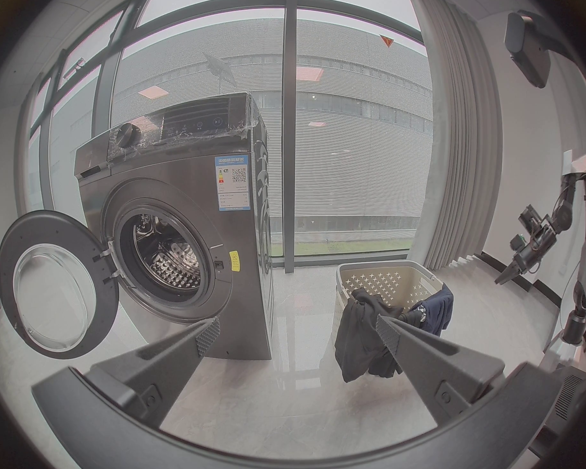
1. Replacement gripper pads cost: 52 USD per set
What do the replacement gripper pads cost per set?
The replacement gripper pads cost 52 USD per set.
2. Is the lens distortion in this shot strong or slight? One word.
Strong
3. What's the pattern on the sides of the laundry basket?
The basket's sides are perforated with rows of small holes.
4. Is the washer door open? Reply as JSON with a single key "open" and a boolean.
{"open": true}
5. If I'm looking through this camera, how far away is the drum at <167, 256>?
63.7 cm
